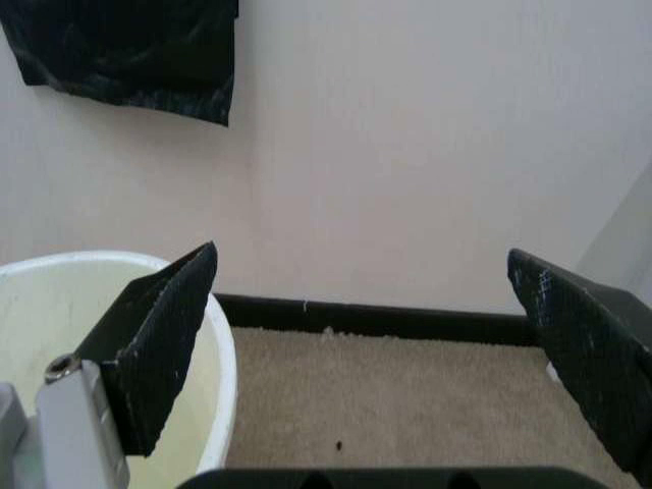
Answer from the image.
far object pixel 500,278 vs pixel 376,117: pixel 500,278
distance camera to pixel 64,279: 0.26 m
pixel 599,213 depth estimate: 0.50 m
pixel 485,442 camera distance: 0.47 m
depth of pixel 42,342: 0.28 m
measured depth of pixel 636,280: 0.49 m
